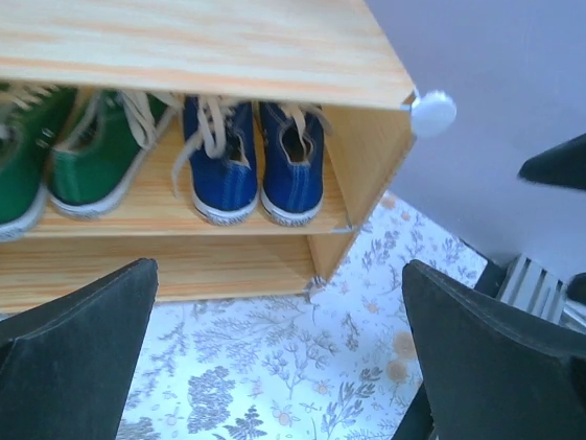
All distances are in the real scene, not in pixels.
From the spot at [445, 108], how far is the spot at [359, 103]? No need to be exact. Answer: about 65 millimetres
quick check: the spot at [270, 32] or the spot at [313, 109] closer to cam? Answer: the spot at [270, 32]
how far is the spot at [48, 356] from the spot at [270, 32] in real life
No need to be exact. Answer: about 314 millimetres
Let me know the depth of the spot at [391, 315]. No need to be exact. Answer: about 569 millimetres
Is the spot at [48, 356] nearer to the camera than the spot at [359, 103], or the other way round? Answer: the spot at [48, 356]
